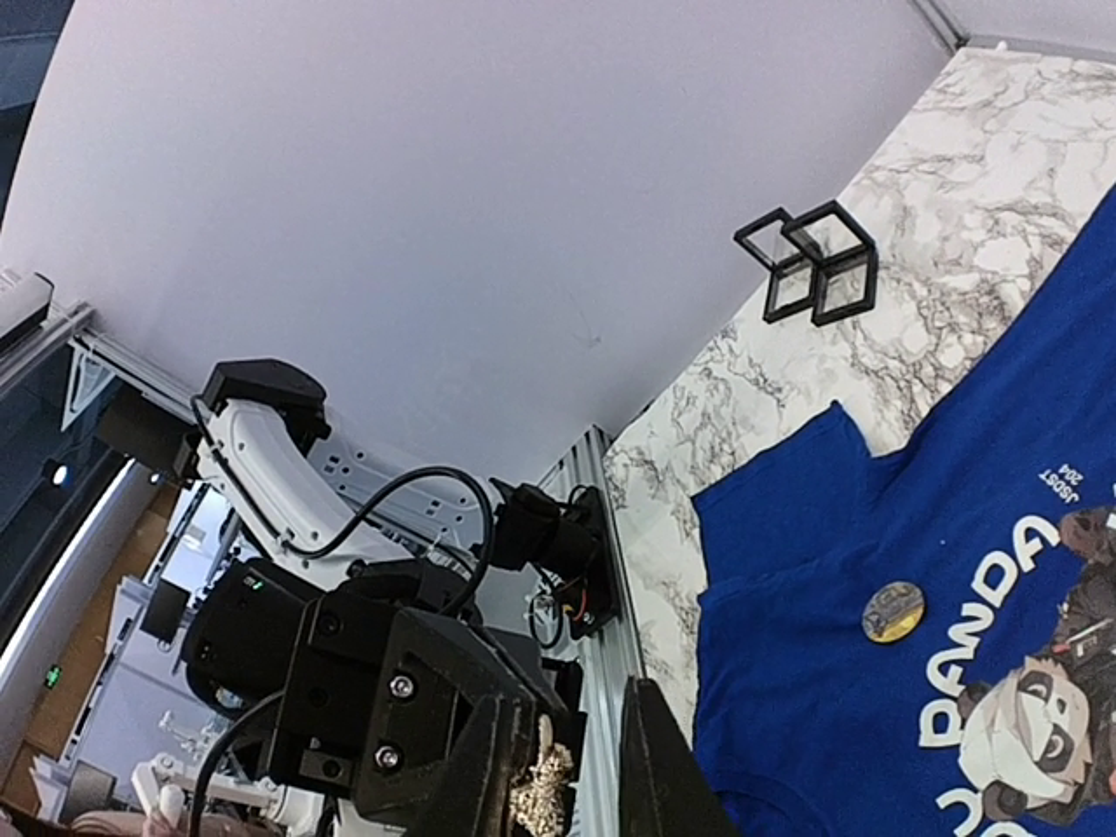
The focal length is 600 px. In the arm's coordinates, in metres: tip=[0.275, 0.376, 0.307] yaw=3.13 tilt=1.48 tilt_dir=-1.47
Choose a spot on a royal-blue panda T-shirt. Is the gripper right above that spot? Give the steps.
Royal-blue panda T-shirt: pixel (963, 728)
Going straight down, the gripper lands at: (993, 813)
Gap right in the picture ≈ 0.001 m
Gap up in the picture ≈ 0.054 m
Picture right, in the arm's axes = (cos(yaw), sin(yaw)) = (cos(3.13), sin(3.13)) = (-1.000, 0.012)
Picture up, in the arm's axes = (-sin(yaw), cos(yaw)) = (-0.012, -1.000)
Move = gap right × picture right + gap up × picture up = 0.001 × (-1.000, 0.012) + 0.054 × (-0.012, -1.000) = (-0.002, -0.054) m
Target = tip + move = (0.275, 0.376) + (-0.002, -0.054) = (0.273, 0.322) m
Distance to move = √((-0.002)² + (-0.054)²) = 0.054 m
Lined up (within 0.02 m)? 0.054 ≥ 0.02, so no
